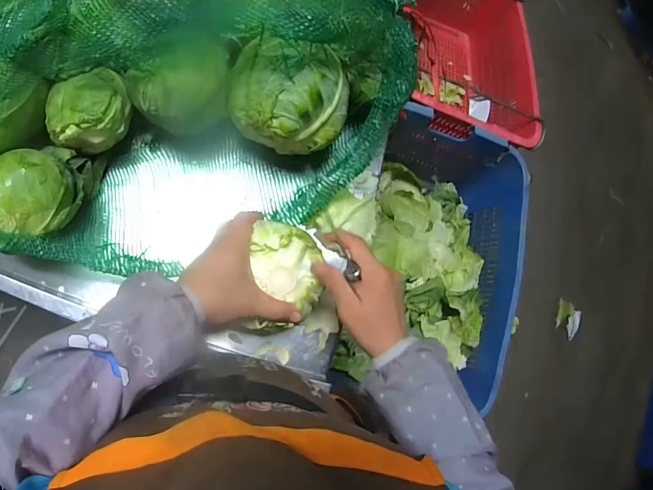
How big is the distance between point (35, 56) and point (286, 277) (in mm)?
371

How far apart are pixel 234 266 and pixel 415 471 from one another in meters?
0.231

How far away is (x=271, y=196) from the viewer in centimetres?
49.0

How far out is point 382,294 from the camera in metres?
0.373

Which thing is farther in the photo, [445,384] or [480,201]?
[480,201]

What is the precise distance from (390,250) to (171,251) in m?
0.522

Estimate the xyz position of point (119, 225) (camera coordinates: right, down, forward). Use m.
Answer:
(-0.248, -0.025, 0.441)

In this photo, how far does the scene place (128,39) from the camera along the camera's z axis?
0.328 metres

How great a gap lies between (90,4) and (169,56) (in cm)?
10.1

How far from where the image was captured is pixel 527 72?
0.962 metres

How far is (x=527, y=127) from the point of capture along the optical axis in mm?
920

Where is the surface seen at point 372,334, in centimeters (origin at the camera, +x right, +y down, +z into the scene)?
(4.6, 8.3, 37.5)

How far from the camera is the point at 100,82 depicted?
37.2 centimetres

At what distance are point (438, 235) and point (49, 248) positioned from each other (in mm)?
843

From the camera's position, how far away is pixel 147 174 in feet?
1.533

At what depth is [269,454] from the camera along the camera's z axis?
0.636ft

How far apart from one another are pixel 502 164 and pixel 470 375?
18.90 inches

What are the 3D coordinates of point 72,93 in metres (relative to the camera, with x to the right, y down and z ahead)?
(-0.266, -0.173, 0.354)

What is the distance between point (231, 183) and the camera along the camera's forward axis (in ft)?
1.612
